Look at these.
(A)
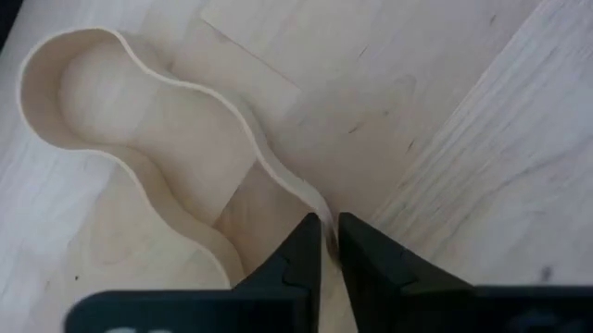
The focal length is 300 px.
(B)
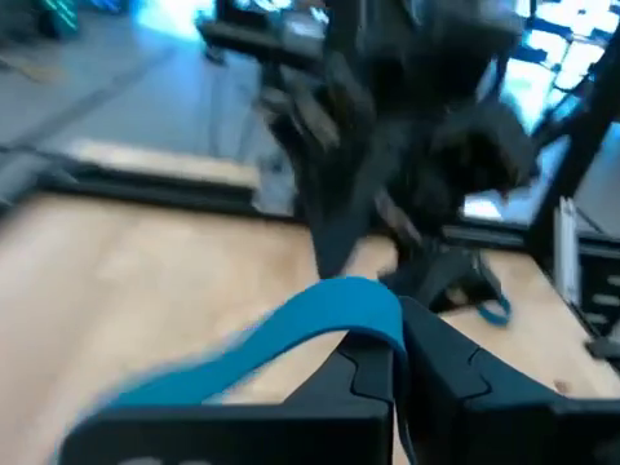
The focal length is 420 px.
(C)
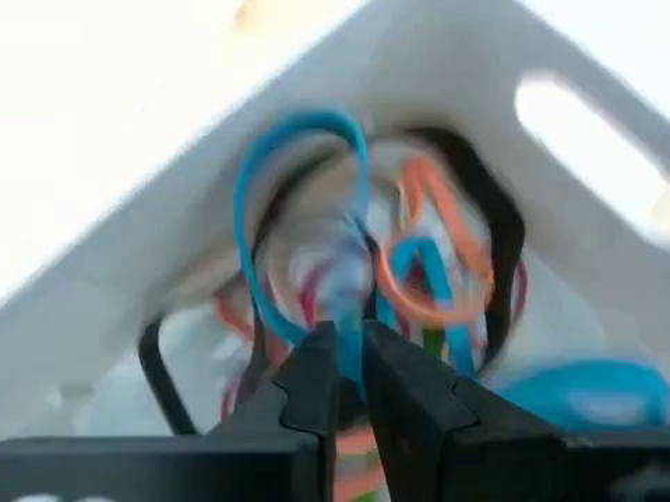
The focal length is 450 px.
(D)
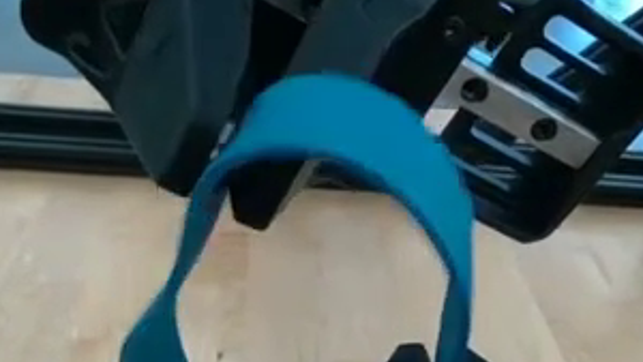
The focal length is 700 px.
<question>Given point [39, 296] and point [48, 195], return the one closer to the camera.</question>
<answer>Looks like point [39, 296].</answer>
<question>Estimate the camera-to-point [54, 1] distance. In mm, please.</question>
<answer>Somewhere near 137 mm.</answer>
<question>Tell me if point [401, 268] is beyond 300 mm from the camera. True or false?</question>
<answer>True.</answer>
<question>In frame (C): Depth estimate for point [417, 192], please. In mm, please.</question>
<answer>Looks like 163 mm.</answer>
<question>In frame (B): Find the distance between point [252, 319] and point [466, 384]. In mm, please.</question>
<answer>About 396 mm.</answer>
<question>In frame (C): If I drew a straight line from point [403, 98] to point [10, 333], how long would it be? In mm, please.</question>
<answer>132 mm or so.</answer>
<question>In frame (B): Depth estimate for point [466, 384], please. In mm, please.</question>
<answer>It's about 60 mm away.</answer>
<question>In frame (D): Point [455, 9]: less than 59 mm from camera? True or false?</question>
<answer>False.</answer>
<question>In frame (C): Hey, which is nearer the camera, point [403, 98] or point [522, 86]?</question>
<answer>Point [522, 86] sits closer.</answer>
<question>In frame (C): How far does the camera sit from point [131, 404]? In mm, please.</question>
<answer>The camera is 162 mm from point [131, 404].</answer>
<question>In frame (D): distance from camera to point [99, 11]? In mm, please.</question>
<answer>About 138 mm.</answer>
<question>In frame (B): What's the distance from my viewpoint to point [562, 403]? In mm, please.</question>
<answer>33 mm from the camera.</answer>
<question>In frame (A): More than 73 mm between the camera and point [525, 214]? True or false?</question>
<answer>True.</answer>
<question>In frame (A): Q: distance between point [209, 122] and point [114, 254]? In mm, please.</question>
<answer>Estimated: 69 mm.</answer>
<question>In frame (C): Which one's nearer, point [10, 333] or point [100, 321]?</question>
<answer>I'd say point [10, 333].</answer>
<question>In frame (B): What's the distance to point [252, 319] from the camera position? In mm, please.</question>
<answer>Roughly 441 mm.</answer>
